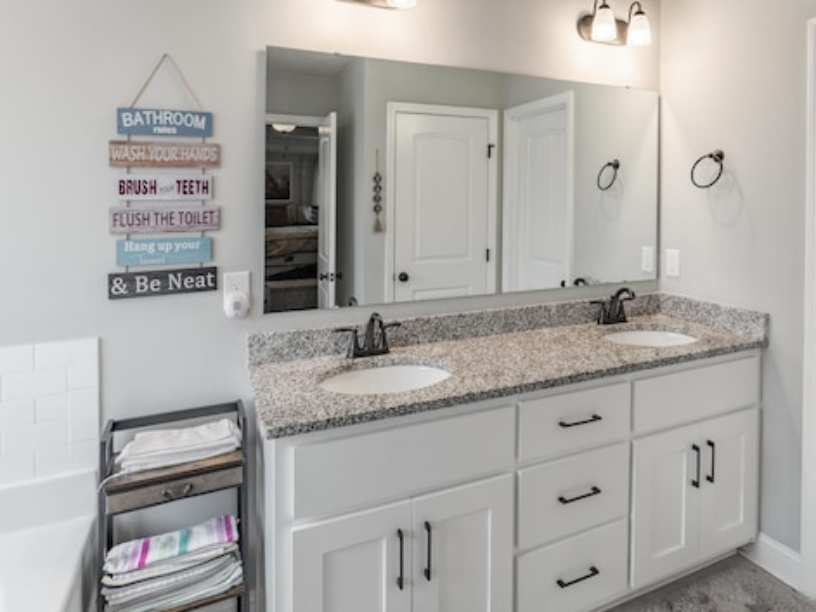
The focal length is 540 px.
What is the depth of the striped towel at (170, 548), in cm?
151.6
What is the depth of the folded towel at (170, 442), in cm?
153.2
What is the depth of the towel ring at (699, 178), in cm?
231.2
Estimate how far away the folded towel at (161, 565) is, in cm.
144.0
